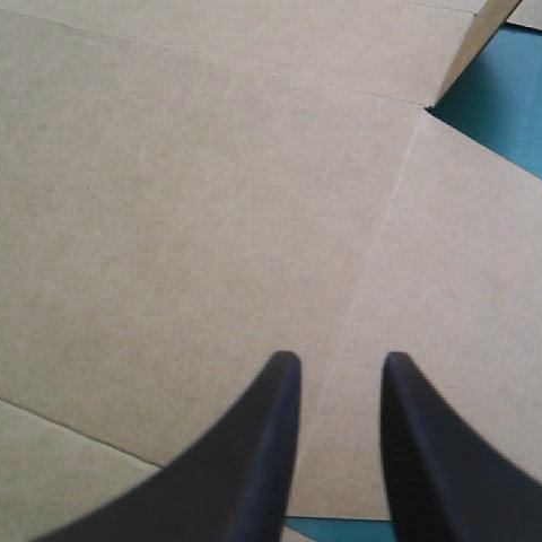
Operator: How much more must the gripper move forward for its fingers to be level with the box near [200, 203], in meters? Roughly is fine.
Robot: 0.15
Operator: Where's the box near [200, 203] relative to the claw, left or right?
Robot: left
